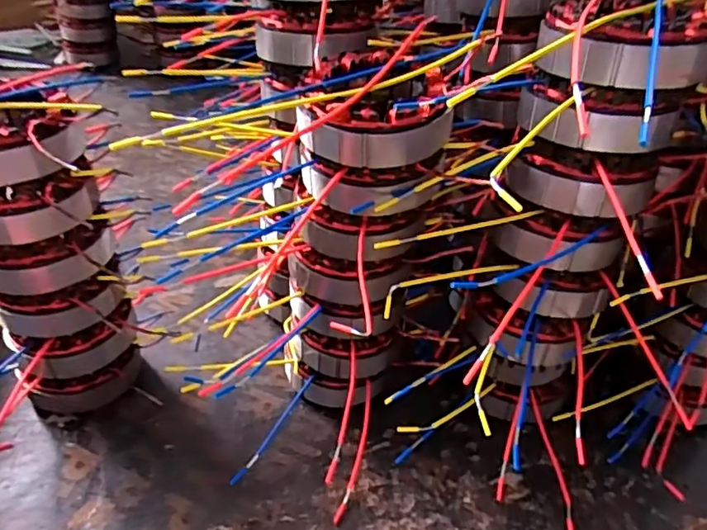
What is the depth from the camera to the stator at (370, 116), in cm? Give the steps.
Edges: (295, 111), (452, 112)
Actual size across the view ≈ 8.9 cm
Size in the image = √((452 − 295)² + (112 − 111)²) = 157 px
Focal length ≈ 580 px
Distance from the camera = focal length × actual size ÷ size in the image = 580 × 8.9 ÷ 157 = 32.9 cm
